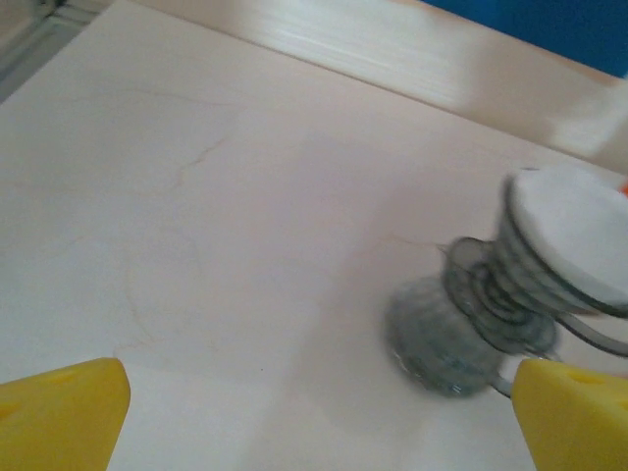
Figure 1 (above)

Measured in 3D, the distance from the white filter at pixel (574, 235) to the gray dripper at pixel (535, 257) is 2.5 cm.
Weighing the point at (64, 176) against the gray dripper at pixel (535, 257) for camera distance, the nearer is the gray dripper at pixel (535, 257).
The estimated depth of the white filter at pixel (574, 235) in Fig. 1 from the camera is 19.8 cm.
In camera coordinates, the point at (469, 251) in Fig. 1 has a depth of 28.4 cm.
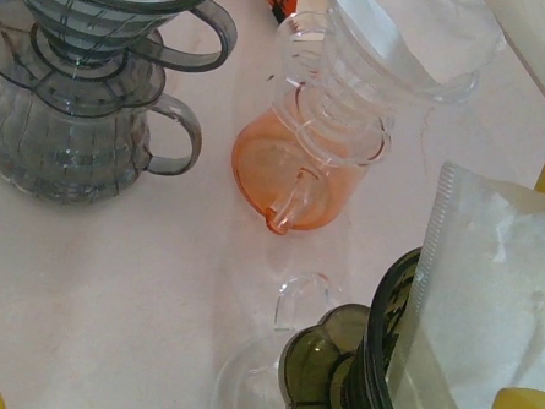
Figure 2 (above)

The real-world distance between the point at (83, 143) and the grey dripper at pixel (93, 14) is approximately 10.0 cm.
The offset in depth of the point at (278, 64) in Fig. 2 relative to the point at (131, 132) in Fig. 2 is 18.3 cm.
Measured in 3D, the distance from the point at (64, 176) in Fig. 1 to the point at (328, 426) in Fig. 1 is 30.8 cm.
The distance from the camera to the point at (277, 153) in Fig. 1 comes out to 43.7 cm.
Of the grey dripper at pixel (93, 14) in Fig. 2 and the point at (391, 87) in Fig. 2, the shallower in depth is the grey dripper at pixel (93, 14) in Fig. 2.
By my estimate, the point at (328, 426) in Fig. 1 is 28.2 cm from the camera.
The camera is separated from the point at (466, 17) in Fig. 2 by 30.0 cm.
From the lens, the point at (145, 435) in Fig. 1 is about 24.6 cm away.
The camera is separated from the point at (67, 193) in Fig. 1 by 33.1 cm.
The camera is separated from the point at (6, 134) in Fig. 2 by 27.4 cm.
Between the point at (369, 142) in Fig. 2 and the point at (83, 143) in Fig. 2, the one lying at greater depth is the point at (369, 142) in Fig. 2.
